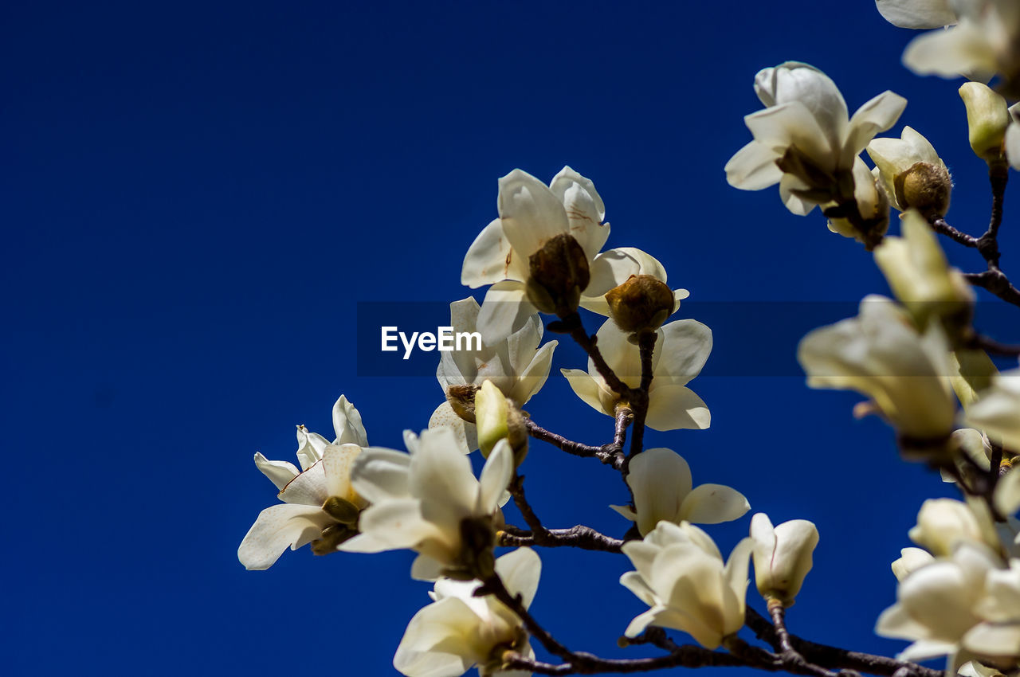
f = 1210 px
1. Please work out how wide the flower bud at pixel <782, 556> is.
3.0 cm
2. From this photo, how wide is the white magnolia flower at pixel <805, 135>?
9.0 cm
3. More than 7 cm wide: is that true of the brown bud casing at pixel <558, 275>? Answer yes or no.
no
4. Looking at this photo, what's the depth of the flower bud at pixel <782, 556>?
63.0 cm
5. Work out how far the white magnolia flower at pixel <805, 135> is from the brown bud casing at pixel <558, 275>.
14.3 cm
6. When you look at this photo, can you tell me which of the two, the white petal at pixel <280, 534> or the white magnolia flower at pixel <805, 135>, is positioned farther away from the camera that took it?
the white petal
